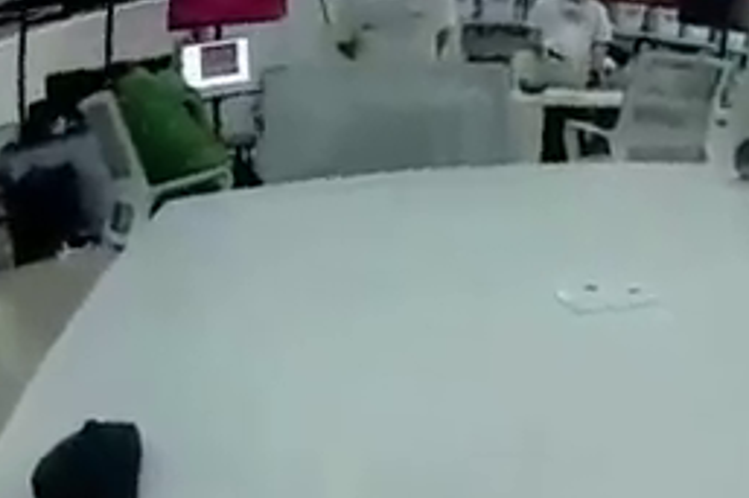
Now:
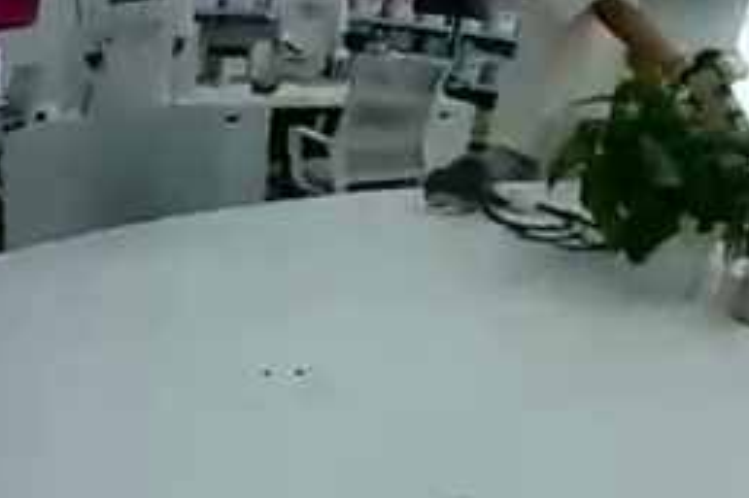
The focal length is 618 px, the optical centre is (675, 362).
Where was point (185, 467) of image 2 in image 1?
[481, 371]
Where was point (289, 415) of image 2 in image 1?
[619, 333]
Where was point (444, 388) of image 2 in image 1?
out of view
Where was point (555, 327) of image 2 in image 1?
out of view
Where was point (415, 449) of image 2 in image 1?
out of view
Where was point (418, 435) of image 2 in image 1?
out of view
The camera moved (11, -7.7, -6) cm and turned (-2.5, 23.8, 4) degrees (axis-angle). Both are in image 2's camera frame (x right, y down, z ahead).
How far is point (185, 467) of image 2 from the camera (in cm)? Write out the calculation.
Same point in image 1: (481, 371)
Lens distortion: too large to triangulate
Depth ≈ 36.2 cm
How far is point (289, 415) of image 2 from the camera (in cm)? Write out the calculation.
Same point in image 1: (619, 333)
Lens distortion: too large to triangulate
Depth ≈ 46.0 cm
